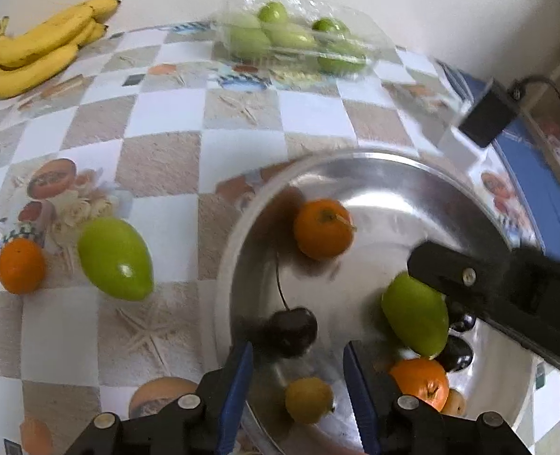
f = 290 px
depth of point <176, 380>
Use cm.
13.8 cm

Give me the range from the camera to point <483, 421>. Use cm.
5.3 cm

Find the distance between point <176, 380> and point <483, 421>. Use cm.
14.7 cm

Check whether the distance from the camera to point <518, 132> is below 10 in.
No

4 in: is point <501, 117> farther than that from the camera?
Yes

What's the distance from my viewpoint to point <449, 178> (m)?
0.203 m

